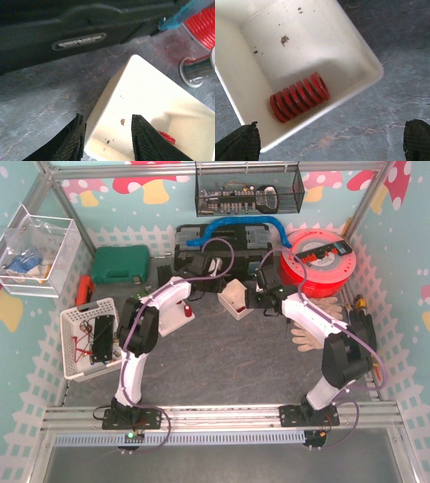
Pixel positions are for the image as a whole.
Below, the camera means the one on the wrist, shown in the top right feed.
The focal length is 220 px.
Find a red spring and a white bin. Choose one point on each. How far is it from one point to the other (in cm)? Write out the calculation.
Red spring: at (300, 96), depth: about 20.2 cm
White bin: at (215, 45), depth: about 18.3 cm
Offset across the image: about 8.4 cm
Depth offset = 20.2 - 18.3 = 1.9 cm
Straight-line distance = sqrt(offset across the image^2 + depth offset^2) = sqrt(8.4^2 + 1.9^2) = 8.6 cm
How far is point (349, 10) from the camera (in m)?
0.234
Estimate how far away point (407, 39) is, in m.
0.219
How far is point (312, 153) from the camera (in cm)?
21.7
